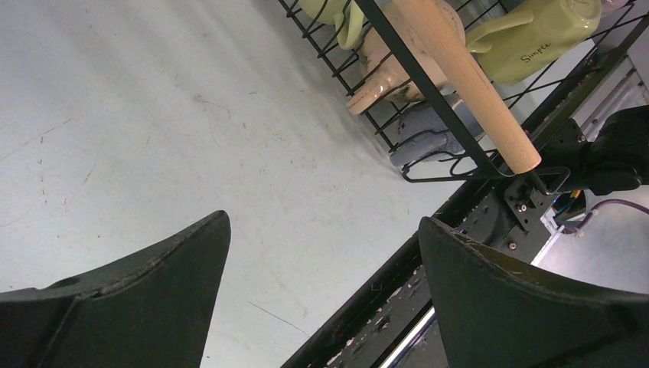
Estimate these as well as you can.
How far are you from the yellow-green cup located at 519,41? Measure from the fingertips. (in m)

0.375 m.

